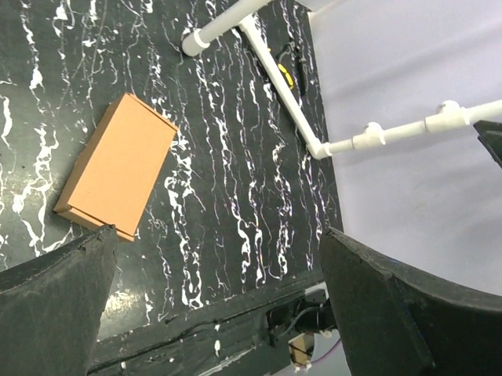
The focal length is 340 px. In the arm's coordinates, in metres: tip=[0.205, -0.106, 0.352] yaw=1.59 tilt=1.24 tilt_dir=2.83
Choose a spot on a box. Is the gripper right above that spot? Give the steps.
Box: at (105, 193)
Spot straight below the gripper: (19, 254)
Error right in the image ≈ 0.074 m
Error up in the image ≈ 0.076 m
Image right, in the arm's axes = (cos(yaw), sin(yaw)) = (cos(1.59), sin(1.59)) = (-0.019, 1.000)
Image up, in the arm's axes = (-sin(yaw), cos(yaw)) = (-1.000, -0.019)
Move = error right × image right + error up × image up = 0.074 × (-0.019, 1.000) + 0.076 × (-1.000, -0.019) = (-0.077, 0.073) m
Goal = tip + move = (0.205, -0.106) + (-0.077, 0.073) = (0.128, -0.033) m
Length of the move = √((-0.077)² + 0.073²) = 0.106 m
Lined up (within 0.02 m)? 0.106 ≥ 0.02, so no
